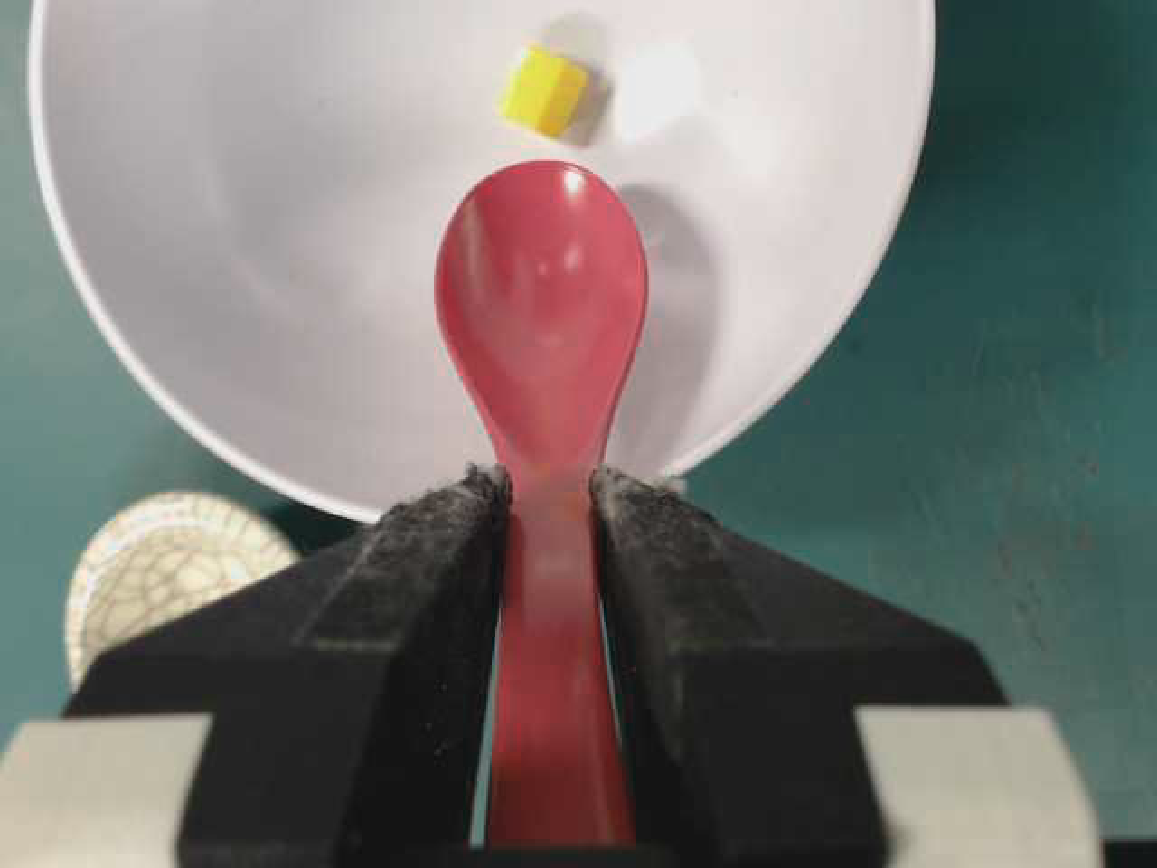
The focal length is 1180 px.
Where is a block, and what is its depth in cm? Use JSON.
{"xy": [545, 91], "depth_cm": 22.7}
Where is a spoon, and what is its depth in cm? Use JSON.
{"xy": [543, 326], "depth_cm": 19.1}
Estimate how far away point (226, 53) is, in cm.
22.6
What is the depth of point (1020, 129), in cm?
23.7
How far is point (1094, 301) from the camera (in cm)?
23.8
